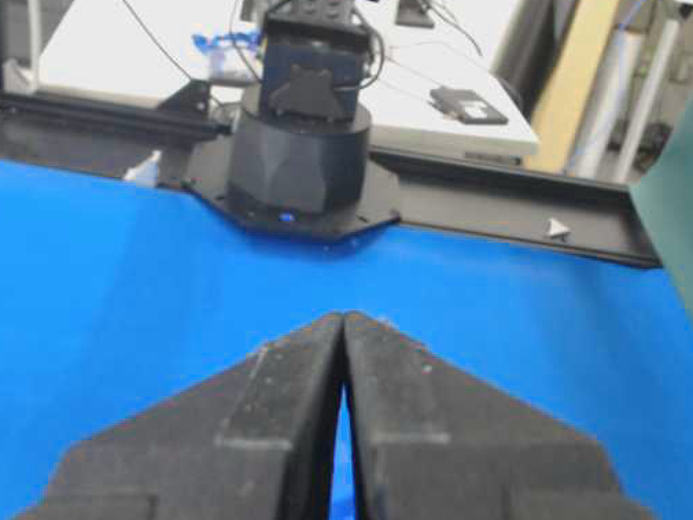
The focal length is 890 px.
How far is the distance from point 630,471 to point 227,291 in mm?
322

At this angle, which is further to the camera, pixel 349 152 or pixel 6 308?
pixel 349 152

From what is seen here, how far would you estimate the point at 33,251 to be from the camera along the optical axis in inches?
27.22

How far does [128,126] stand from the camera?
914mm

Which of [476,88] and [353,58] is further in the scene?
[476,88]

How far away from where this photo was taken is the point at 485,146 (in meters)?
1.12

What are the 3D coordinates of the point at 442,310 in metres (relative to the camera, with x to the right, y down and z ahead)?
(0.078, 0.041, 0.721)

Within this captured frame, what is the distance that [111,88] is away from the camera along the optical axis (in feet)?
3.38

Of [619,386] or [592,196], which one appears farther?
[592,196]

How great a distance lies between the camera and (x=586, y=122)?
2531 mm

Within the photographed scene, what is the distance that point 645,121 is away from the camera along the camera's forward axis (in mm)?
2573

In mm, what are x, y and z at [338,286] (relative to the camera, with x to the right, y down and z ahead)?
(-7, 21, 727)

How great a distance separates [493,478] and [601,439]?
0.57 m

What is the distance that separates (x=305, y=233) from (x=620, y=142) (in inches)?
87.83

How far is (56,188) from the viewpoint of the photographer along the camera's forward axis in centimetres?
78.6

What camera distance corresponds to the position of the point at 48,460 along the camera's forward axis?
19.84 inches

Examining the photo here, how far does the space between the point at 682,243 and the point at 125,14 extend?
84.8 centimetres

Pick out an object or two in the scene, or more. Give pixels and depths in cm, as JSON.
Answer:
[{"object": "white worktable", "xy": [185, 41], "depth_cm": 122.6}]
